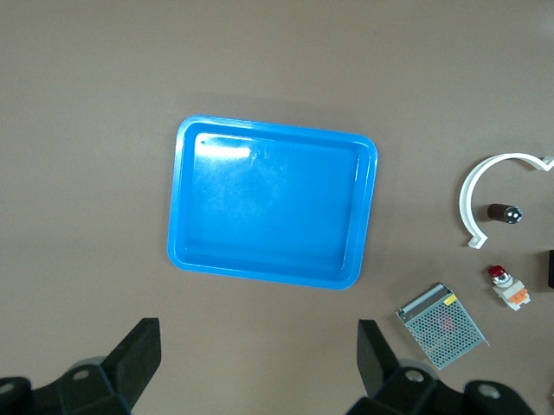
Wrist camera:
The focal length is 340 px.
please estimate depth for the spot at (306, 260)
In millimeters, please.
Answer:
Maybe 602 mm.
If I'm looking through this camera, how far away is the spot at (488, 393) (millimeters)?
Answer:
Roughly 93 mm from the viewpoint.
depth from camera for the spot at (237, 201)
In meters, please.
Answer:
That's 0.589 m.
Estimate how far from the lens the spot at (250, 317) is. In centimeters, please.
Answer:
61.6 cm from the camera.
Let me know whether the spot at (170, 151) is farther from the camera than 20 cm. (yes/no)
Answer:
Yes.
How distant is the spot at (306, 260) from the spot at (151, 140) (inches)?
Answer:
Straight line: 13.5 in.
